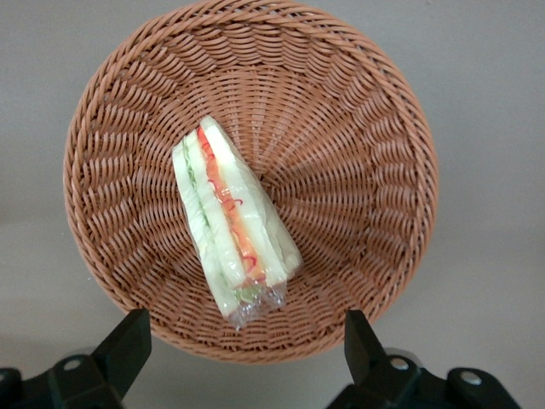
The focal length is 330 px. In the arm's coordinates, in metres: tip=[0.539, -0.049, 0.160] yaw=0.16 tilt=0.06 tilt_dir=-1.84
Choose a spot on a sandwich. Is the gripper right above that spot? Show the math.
Sandwich: pixel (234, 226)
Where the gripper would land: (255, 283)
Offset right in the picture ~ -0.015 m
Offset up in the picture ~ 0.029 m
Picture right, in the arm's axes = (cos(yaw), sin(yaw)) = (cos(0.16), sin(0.16)) = (0.987, 0.159)
Picture up, in the arm's axes = (-sin(yaw), cos(yaw)) = (-0.159, 0.987)
Move = offset right * picture right + offset up * picture up = -0.015 * (0.987, 0.159) + 0.029 * (-0.159, 0.987) = (-0.019, 0.026) m
Target = tip + move = (0.539, -0.049) + (-0.019, 0.026) = (0.520, -0.023) m
Length of the move = sqrt((-0.019)**2 + 0.026**2) = 0.032 m
Lined up (within 0.02 m)? 0.032 >= 0.02, so no
